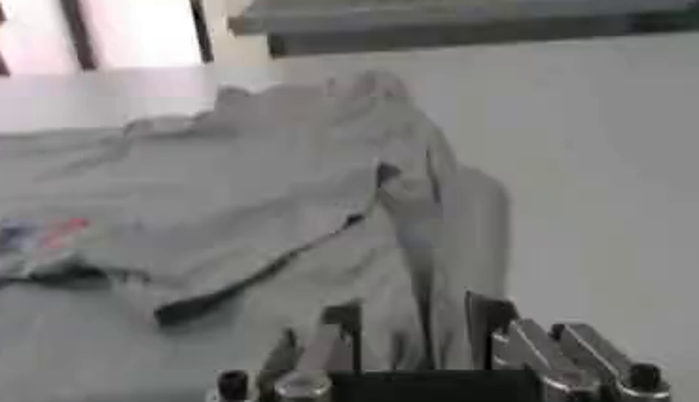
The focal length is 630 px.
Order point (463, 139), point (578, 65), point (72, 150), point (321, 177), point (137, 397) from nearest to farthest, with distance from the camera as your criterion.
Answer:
point (137, 397) < point (321, 177) < point (463, 139) < point (72, 150) < point (578, 65)

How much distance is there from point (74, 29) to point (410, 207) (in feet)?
6.297

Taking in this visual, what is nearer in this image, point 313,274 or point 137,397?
point 137,397

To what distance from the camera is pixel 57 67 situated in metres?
2.102

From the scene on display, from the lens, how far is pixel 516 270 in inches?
12.73

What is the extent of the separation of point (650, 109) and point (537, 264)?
24.4cm

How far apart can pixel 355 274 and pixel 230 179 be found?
0.163 metres

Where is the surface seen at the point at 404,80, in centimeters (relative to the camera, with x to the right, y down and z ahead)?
(5.5, -11.9, 61.6)

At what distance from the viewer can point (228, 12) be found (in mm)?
1273

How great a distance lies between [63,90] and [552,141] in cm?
53.0

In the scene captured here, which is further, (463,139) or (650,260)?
(463,139)

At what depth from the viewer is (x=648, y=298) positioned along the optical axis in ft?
0.949

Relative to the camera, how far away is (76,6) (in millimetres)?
1965

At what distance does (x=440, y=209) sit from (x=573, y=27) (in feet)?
4.205

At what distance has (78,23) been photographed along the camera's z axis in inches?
78.11

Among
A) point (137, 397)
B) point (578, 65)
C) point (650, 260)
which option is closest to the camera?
point (137, 397)

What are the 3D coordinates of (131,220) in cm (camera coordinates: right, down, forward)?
(-13.4, 1.2, 40.1)

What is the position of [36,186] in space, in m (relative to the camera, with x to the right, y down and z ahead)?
(-0.230, -0.011, 0.483)

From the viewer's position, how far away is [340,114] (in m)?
0.518

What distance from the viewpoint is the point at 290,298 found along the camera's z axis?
315 millimetres

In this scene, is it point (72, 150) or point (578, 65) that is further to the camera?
point (578, 65)

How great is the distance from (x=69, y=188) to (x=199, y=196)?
11.1 centimetres

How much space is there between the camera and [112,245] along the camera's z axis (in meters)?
0.376
